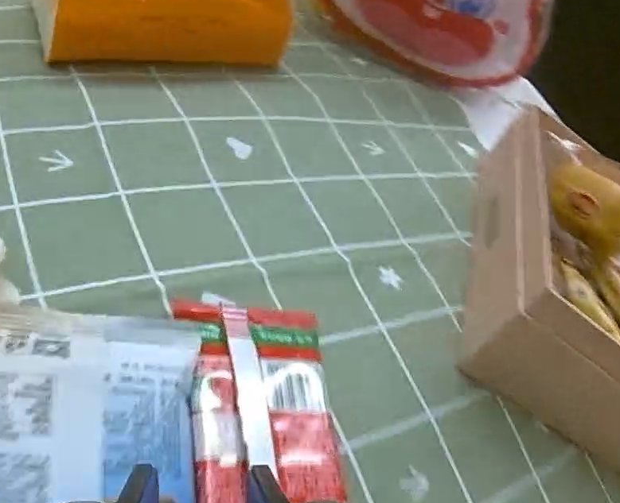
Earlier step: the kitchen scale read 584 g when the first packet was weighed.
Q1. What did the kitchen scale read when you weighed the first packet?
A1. The scale read 584 g.

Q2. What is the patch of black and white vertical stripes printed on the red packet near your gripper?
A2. It is a barcode.

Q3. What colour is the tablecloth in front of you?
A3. The tablecloth is green with white lines and small white shapes.

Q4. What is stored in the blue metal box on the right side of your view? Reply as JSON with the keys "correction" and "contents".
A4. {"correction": "The box on the right is light brown, not blue, and looks like wood or cardboard rather than metal.", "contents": "yellow items"}

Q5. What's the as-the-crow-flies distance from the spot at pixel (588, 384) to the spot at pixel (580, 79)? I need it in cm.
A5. The distance is about 204 cm.

